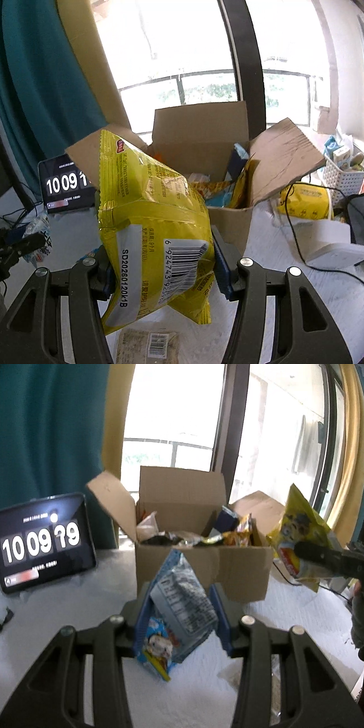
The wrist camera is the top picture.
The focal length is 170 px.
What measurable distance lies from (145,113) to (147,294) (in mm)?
2094

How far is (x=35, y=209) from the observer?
48.2 cm

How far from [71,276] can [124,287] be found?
2.6 centimetres

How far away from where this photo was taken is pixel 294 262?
0.24m

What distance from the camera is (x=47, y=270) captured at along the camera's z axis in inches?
2.29

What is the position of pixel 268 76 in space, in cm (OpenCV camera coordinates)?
(98.6, -114.2, 146.5)

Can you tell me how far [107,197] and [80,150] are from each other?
311 mm

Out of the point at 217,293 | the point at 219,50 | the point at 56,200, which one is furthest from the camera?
the point at 219,50

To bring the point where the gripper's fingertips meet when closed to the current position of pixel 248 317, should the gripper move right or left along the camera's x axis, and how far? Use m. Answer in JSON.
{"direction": "right", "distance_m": 0.035}

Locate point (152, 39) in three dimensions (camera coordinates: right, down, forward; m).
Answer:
(-0.171, -0.928, 0.833)

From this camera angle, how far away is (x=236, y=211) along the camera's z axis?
210 millimetres

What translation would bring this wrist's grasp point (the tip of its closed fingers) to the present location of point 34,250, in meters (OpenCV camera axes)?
(-0.158, 0.043, 0.003)

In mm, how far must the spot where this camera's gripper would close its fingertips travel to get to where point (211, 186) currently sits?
149

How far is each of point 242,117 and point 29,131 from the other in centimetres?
72.2

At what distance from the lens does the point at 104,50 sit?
0.31 meters

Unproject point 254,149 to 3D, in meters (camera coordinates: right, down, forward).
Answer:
(0.151, -0.067, 0.333)

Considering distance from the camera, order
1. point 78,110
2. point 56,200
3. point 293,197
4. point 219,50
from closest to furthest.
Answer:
point 293,197 < point 78,110 < point 56,200 < point 219,50

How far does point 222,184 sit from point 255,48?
14.62 inches

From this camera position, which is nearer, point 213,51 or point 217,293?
point 217,293

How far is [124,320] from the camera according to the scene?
0.07m

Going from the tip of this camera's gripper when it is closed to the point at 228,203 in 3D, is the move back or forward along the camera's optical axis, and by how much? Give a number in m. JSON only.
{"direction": "forward", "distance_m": 0.135}

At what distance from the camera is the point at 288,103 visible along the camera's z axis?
1.58 metres

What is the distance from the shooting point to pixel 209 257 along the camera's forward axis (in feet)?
0.30

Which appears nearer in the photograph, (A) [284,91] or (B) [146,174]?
(B) [146,174]

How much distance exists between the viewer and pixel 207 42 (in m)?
1.33

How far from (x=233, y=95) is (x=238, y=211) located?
5.870ft

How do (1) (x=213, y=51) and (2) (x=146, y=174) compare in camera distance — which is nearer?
(2) (x=146, y=174)
